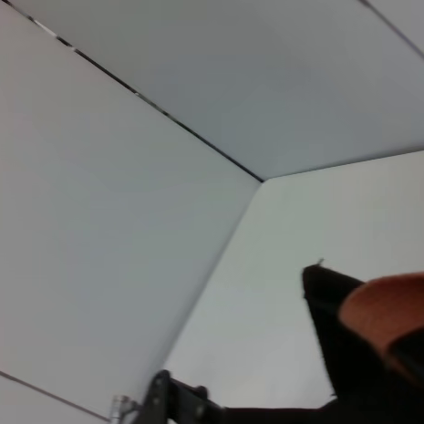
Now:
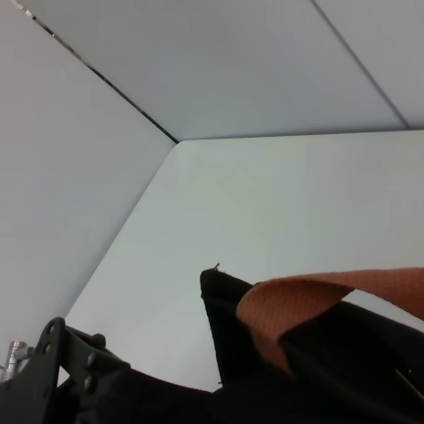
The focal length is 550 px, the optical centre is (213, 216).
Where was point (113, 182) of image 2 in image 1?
[202, 227]
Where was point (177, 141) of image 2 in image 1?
[262, 180]
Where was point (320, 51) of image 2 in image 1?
[392, 64]
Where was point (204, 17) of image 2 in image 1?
[269, 50]
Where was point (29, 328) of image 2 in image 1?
[132, 379]
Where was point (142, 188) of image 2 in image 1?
[231, 231]
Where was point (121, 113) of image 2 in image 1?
[205, 159]
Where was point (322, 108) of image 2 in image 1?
[405, 125]
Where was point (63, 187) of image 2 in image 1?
[154, 236]
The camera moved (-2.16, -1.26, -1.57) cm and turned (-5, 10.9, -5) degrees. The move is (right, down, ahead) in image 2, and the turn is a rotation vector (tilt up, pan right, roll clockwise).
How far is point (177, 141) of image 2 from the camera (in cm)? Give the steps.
In image 1: (262, 180)
Lens distortion: small
Without the rotation = (262, 180) rotated by (5, -10.9, 5) degrees = (162, 131)
Parallax in x = 162 - 177 = -15 px
Pixels from centre = 162 - 213 = -51 px
Depth = (focal length × move right - pixels from centre × move ahead) / parallax = (550 × (-2.16) - (-51) × (-1.57)) / (-15) = (-1188 - 80.07) / (-15) = -1268.07 / (-15) = 84.5 cm
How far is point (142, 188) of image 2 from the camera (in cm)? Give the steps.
In image 1: (231, 231)
Lens distortion: small
Without the rotation = (231, 231) rotated by (5, -10.9, 5) degrees = (126, 180)
Parallax in x = 126 - 142 = -16 px
Pixels from centre = 126 - 213 = -87 px
Depth = (focal length × move right - pixels from centre × move ahead) / parallax = (550 × (-2.16) - (-87) × (-1.57)) / (-16) = (-1188 - 136.59) / (-16) = -1324.59 / (-16) = 82.8 cm
